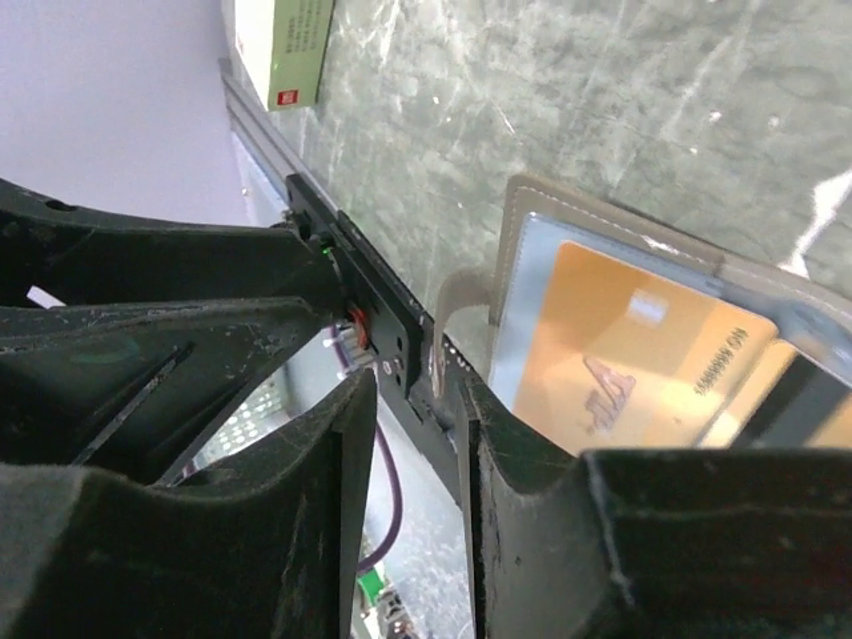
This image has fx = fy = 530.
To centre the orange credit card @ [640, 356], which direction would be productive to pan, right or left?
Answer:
Right
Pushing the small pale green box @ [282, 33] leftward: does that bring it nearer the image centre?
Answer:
No
